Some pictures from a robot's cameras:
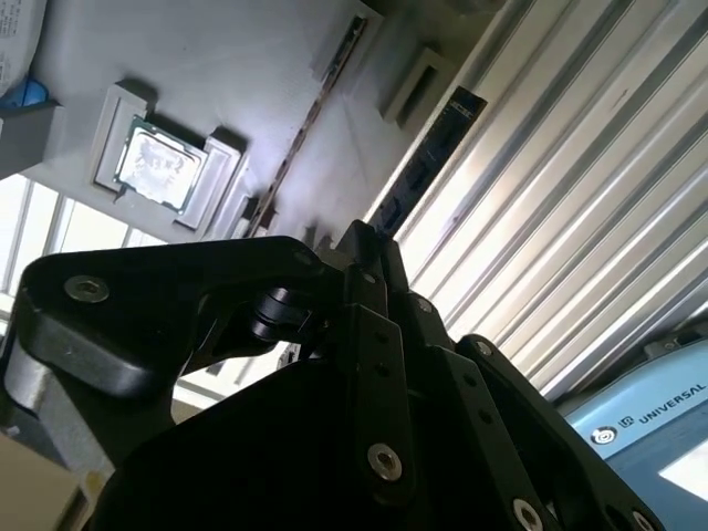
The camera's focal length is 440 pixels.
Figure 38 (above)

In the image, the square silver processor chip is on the left.
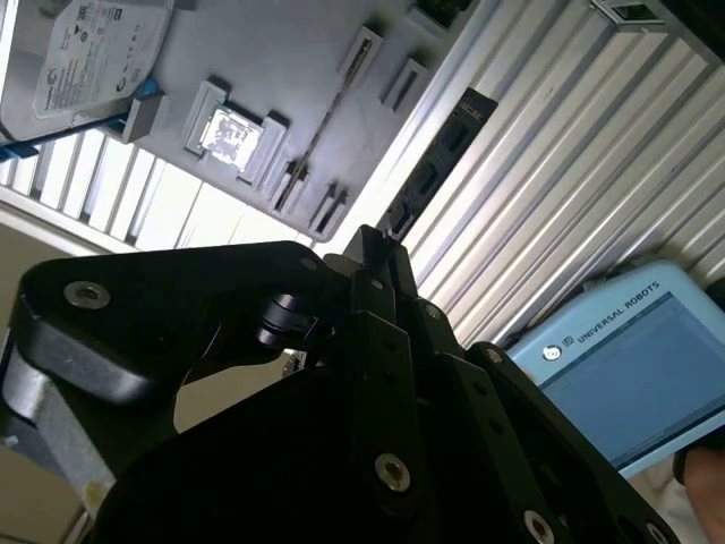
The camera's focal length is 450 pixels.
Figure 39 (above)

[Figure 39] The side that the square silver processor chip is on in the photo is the left.
